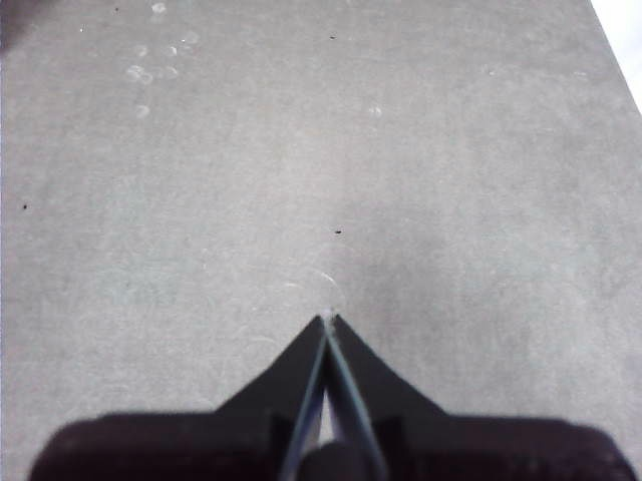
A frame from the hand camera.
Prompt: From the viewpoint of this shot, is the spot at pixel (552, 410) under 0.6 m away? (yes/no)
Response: Yes.

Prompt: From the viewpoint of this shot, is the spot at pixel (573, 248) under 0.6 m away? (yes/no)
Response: Yes.

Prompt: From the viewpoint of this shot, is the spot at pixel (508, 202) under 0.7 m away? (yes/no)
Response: Yes.

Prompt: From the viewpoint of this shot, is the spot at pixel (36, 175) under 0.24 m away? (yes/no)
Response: No.

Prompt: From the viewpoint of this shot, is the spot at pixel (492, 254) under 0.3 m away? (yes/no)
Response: No.

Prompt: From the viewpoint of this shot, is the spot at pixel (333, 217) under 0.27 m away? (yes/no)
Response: No.

